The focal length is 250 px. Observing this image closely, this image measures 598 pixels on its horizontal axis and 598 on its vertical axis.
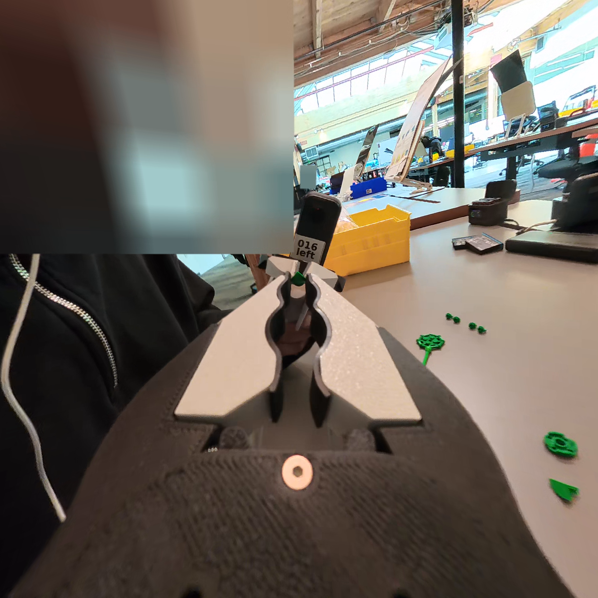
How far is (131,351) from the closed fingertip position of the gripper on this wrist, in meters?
0.197

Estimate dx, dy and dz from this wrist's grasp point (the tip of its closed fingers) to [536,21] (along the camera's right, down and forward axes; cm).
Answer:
(407.6, -475.1, 415.3)

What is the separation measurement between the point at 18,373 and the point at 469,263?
1.908 feet

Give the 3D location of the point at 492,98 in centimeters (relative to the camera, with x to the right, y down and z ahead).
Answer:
(377.9, -390.7, 489.8)

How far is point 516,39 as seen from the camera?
458.0 cm

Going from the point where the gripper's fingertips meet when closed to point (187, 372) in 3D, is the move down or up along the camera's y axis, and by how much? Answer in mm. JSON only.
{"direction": "down", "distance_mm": 37}

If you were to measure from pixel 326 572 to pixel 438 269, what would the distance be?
1.682 feet

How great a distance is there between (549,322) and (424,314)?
126mm

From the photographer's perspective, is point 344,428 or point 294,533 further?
point 344,428

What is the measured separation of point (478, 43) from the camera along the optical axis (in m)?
4.638

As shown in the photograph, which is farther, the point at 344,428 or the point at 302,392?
the point at 302,392

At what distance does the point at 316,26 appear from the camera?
3.928 metres

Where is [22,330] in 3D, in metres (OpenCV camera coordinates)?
(-0.186, 0.021, 0.169)

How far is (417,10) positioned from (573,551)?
675.2 cm

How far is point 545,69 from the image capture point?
4430mm

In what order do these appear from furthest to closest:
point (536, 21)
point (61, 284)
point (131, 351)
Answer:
point (536, 21)
point (131, 351)
point (61, 284)

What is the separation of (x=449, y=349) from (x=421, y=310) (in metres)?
0.093

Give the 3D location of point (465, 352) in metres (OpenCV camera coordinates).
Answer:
(0.181, 0.058, 0.272)

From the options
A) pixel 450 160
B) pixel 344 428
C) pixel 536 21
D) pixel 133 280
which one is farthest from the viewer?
pixel 536 21

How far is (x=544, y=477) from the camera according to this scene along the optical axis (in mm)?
160

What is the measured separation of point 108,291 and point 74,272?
35 mm

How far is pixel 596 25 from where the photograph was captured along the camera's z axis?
3.944 m

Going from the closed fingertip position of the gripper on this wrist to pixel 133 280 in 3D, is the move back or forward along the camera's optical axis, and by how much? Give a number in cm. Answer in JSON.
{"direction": "forward", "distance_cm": 11.7}

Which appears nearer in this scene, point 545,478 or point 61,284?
point 545,478

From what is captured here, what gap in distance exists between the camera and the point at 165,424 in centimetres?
6.2

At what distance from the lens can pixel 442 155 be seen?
4122 millimetres

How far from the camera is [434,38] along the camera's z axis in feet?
15.597
